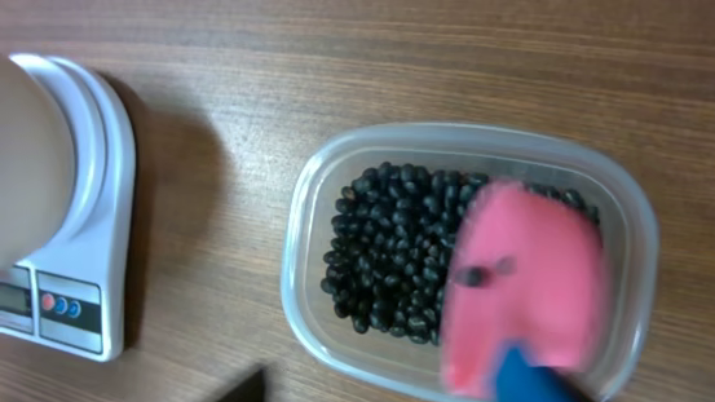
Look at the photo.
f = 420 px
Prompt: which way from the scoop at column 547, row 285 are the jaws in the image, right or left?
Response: left

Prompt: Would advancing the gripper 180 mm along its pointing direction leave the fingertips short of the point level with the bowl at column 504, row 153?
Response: no

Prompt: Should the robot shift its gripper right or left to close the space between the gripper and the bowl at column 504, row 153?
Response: right

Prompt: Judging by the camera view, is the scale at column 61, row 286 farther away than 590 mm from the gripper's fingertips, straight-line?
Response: no

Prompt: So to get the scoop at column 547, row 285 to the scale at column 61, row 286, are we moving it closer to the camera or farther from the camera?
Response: farther

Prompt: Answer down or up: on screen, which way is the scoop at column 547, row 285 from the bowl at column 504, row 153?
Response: down

